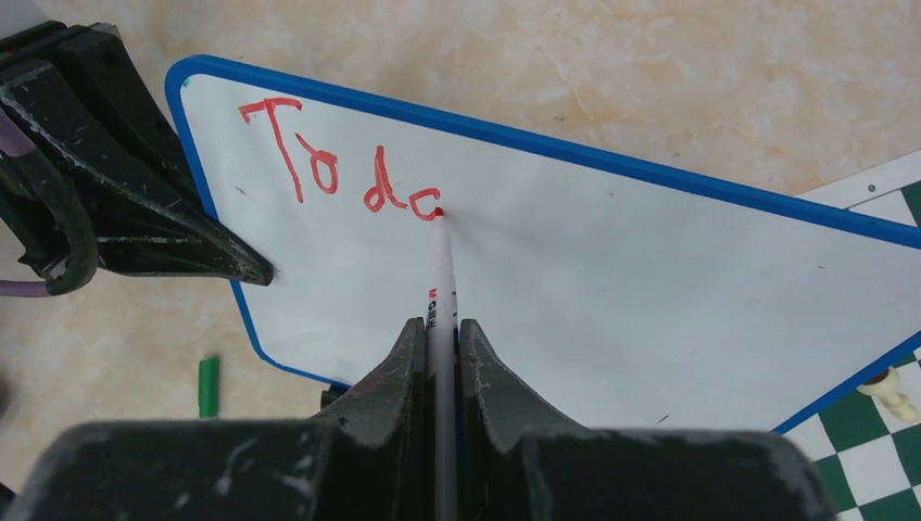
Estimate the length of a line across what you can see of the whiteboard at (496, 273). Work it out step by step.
Physical span ≈ 29.7 cm
Edge pixels: (204, 203), (884, 366)
Span in pixels = √((884 − 204)² + (366 − 203)²) = 699 px
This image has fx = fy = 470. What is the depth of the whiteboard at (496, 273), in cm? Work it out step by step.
Depth = focal length × physical span ÷ span in pixels = 470 × 29.7 ÷ 699 = 20.0 cm
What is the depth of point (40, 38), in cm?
18.3
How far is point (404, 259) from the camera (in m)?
0.210
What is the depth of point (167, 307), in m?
0.343
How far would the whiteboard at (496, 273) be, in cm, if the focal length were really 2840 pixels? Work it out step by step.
Depth = focal length × physical span ÷ span in pixels = 2840 × 29.7 ÷ 699 = 120.7 cm
